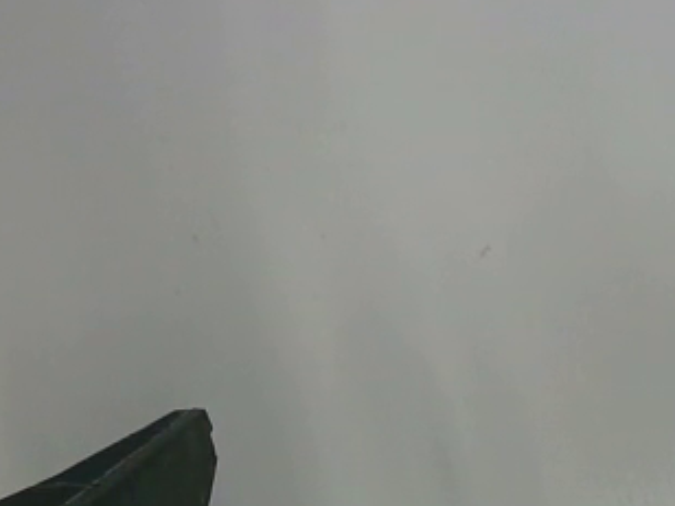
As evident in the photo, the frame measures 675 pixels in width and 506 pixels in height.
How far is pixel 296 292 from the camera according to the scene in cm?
35.8

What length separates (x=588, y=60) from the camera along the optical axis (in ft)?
1.356

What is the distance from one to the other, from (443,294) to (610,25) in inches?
6.74

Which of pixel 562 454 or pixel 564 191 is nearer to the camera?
pixel 562 454

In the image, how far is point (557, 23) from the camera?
1.383ft

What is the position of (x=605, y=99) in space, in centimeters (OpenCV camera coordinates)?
(12.8, -7.3, 40.4)

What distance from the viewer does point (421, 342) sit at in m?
0.351

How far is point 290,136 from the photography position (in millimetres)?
388

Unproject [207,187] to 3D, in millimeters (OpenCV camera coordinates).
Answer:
(-54, -27, 377)

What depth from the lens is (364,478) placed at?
32.7cm

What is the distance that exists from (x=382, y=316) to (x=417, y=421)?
1.83 inches

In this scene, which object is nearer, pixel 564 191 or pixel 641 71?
pixel 564 191

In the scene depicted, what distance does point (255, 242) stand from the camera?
14.45 inches

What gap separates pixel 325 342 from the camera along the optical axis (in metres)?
0.349

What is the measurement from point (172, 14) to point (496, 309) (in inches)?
7.91

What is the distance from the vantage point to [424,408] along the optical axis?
0.339 meters

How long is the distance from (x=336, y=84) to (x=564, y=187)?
0.114 metres

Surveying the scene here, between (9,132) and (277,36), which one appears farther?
(277,36)

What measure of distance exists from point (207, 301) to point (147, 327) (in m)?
0.025

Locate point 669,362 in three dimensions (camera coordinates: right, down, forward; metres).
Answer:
(0.142, 0.046, 0.351)

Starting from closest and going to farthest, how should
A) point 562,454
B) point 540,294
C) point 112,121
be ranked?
point 562,454 → point 540,294 → point 112,121

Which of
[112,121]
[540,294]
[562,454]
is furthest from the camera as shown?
[112,121]

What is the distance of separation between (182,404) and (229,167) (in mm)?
105
